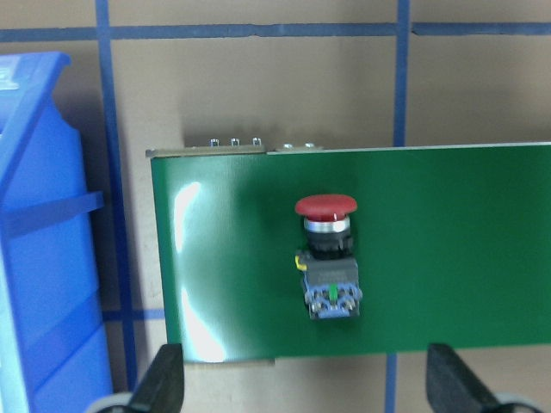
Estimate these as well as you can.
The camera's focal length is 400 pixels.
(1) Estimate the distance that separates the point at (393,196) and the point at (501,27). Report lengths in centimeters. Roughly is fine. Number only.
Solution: 18
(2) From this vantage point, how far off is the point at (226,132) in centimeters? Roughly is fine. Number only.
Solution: 33
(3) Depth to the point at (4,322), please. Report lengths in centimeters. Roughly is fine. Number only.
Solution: 21
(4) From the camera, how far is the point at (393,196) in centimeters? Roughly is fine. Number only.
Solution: 27
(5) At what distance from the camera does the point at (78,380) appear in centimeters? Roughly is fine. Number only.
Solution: 30
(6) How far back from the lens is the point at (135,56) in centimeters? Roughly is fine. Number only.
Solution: 32
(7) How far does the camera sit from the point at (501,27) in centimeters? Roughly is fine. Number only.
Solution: 32
